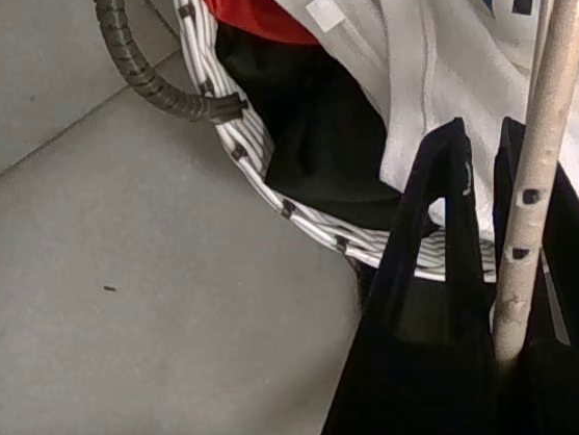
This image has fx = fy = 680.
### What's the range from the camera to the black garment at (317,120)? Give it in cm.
39.1 centimetres

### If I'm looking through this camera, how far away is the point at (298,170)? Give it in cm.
39.0 centimetres

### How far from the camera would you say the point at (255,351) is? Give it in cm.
78.9 centimetres

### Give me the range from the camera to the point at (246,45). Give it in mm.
393 millimetres

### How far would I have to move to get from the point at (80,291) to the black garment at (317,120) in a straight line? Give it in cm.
44.2 centimetres

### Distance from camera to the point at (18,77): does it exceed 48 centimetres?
yes

